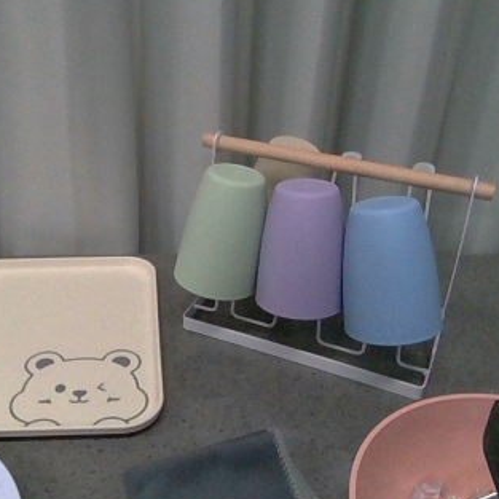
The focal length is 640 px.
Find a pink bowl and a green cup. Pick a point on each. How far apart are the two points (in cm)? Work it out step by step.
Pink bowl: pixel (424, 442), depth: about 40.2 cm
Green cup: pixel (219, 246), depth: about 56.6 cm
Difference across the image: about 17.5 cm
Depth difference = 56.6 - 40.2 = 16.4 cm
Total distance = sqrt(difference across the image^2 + depth difference^2) = sqrt(17.5^2 + 16.4^2) = 24.0 cm
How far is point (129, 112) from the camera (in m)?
0.692
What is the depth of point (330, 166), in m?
0.562
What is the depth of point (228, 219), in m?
0.557
